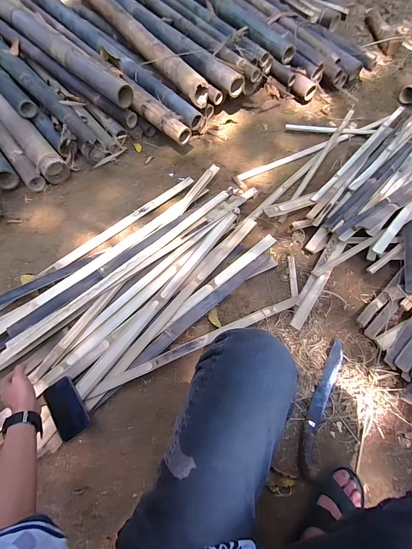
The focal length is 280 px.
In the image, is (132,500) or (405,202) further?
(405,202)

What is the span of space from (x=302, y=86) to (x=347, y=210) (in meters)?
0.76

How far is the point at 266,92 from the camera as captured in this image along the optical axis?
4.531 ft

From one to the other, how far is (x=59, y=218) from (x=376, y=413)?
1.19m

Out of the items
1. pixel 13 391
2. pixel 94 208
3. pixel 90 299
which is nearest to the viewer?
pixel 13 391

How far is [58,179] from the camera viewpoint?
1.11m

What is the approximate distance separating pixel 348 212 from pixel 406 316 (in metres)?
0.38

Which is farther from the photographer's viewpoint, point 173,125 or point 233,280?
point 173,125

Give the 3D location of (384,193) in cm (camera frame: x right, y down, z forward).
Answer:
(66.8, -30.5, 104.3)

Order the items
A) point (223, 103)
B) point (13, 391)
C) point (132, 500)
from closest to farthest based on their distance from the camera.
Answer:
point (13, 391) → point (132, 500) → point (223, 103)

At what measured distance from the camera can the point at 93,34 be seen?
1.40 m

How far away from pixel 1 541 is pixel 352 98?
193.2 centimetres

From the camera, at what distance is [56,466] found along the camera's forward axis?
2.285ft

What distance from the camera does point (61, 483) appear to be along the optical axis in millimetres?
682

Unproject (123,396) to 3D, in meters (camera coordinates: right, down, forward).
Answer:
(-0.226, 0.336, 0.765)

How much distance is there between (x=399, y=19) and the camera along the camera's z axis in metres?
1.84

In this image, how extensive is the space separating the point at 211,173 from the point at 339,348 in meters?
0.75

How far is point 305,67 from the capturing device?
1.31 metres

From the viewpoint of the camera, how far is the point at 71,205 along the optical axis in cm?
106.5

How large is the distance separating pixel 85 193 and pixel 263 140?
80.8 cm

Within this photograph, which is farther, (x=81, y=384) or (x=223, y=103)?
(x=223, y=103)

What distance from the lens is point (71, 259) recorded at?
92.9cm

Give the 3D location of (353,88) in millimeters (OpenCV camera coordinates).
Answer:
(798, -1005, 1504)
